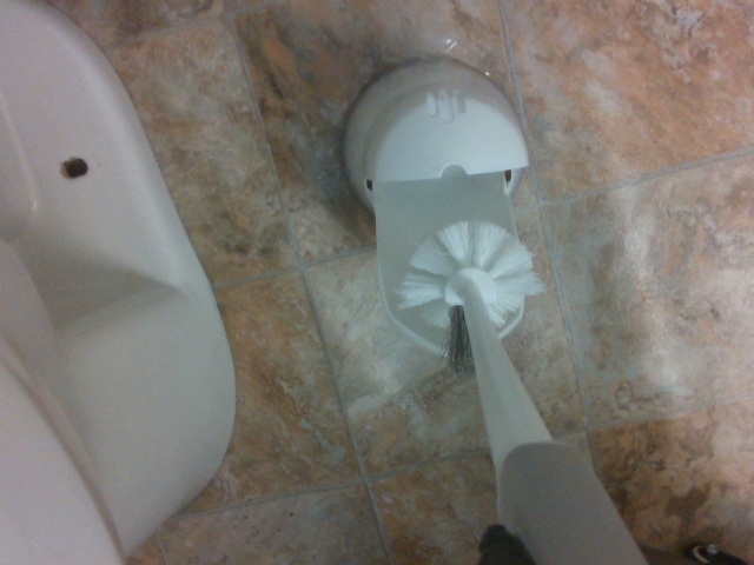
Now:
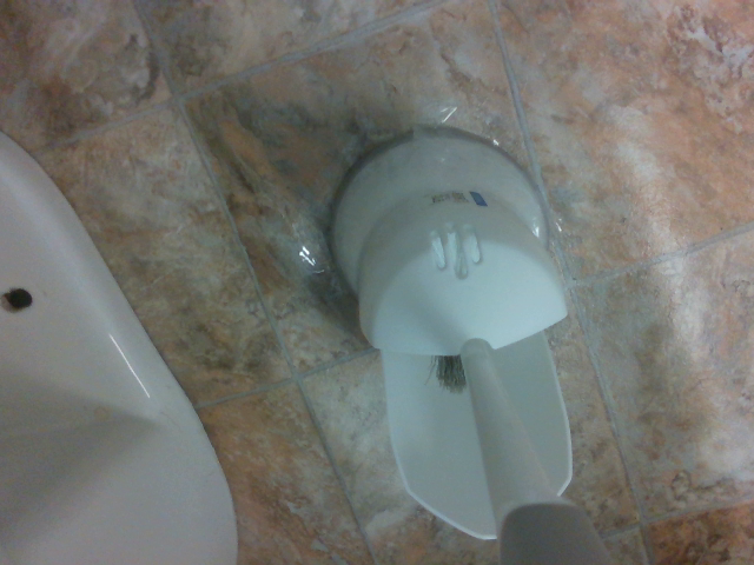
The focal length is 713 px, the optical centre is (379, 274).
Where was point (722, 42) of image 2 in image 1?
[676, 7]
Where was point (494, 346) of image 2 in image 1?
[468, 172]
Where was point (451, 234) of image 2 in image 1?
[443, 94]
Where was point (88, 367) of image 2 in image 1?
[127, 234]
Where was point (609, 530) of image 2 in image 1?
[559, 431]
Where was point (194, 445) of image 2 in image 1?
[209, 315]
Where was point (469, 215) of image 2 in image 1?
[459, 87]
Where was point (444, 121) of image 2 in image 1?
[447, 52]
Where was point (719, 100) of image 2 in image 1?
[671, 54]
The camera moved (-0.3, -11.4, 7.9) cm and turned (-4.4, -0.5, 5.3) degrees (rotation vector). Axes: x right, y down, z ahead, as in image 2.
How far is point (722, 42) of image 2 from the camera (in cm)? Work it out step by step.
In image 1: (676, 7)
Lens distortion: small
Without the rotation = (676, 7) rotated by (4.4, 0.5, -5.3) degrees = (664, -86)
Disparity in y = -86 − 42 = -128 px
Pixels from centre = -86 − 274 = -360 px
Depth = (focal length × move down − pixels from centre × move ahead) / disparity = (713 × (-11.4) − (-360) × 7.9) / (-128) = (-8128.2 − (-2844)) / (-128) = -5284.2 / (-128) = 41.3 cm
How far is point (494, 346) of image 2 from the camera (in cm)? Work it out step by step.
In image 1: (468, 172)
Lens distortion: small
Without the rotation = (468, 172) rotated by (4.4, 0.5, -5.3) degrees = (463, 107)
Disparity in y = 107 − 346 = -239 px
Pixels from centre = 107 − 274 = -167 px
Depth = (focal length × move down − pixels from centre × move ahead) / disparity = (713 × (-11.4) − (-167) × 7.9) / (-239) = (-8128.2 − (-1319.3)) / (-239) = -6808.9 / (-239) = 28.5 cm
